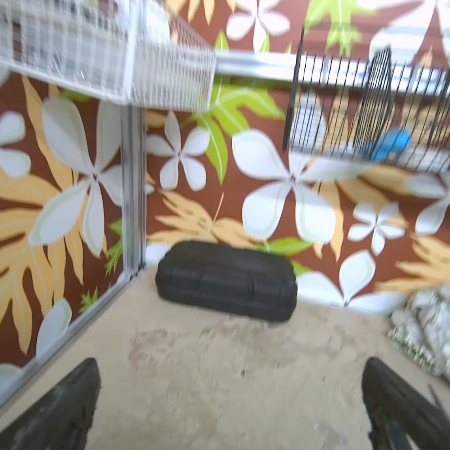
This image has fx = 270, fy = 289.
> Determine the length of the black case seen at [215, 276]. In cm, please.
23.9
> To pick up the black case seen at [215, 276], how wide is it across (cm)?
12.0
